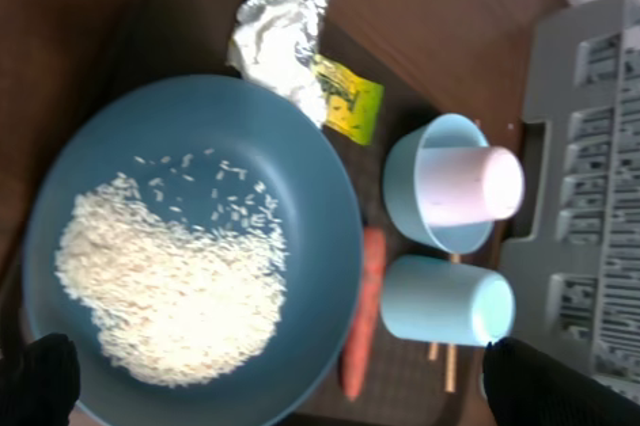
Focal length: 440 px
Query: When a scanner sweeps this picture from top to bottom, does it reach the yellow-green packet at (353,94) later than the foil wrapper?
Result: Yes.
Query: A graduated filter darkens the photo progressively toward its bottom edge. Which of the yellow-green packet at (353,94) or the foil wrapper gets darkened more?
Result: The yellow-green packet.
